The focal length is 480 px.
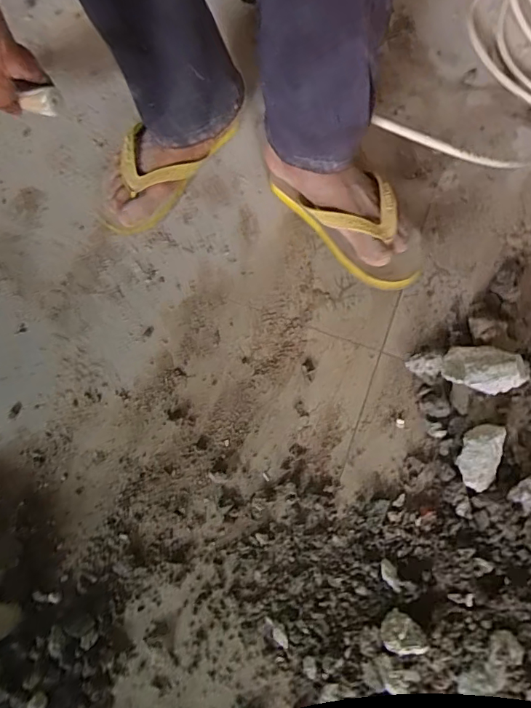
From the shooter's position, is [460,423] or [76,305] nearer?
[460,423]

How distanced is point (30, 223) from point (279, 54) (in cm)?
37.7

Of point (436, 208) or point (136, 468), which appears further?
point (436, 208)

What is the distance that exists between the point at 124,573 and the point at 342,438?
264mm

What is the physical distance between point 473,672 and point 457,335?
1.070ft

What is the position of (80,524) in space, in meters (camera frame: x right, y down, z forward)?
(-0.194, 0.179, 0.506)

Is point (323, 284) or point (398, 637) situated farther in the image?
point (323, 284)

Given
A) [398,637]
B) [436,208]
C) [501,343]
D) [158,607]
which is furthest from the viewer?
[436,208]

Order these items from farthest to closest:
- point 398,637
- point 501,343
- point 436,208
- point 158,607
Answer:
1. point 436,208
2. point 501,343
3. point 158,607
4. point 398,637

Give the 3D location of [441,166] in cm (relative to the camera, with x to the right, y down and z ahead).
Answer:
(22.7, -24.3, 61.8)

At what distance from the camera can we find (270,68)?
459mm

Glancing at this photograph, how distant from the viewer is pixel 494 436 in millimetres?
493

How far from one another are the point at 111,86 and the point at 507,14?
56.9 centimetres

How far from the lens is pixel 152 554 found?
49.6 cm

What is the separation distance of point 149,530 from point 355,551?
0.702ft

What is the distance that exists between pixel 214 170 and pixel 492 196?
1.175 ft

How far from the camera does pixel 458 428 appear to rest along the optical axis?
0.52m

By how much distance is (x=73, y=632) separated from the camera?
46.2 cm

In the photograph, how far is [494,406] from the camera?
0.53 metres

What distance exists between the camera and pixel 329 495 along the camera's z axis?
508mm

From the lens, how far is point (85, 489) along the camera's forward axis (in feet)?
1.70

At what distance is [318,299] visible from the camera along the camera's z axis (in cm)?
57.3

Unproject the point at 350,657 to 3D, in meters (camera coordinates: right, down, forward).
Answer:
(0.081, 0.287, 0.456)
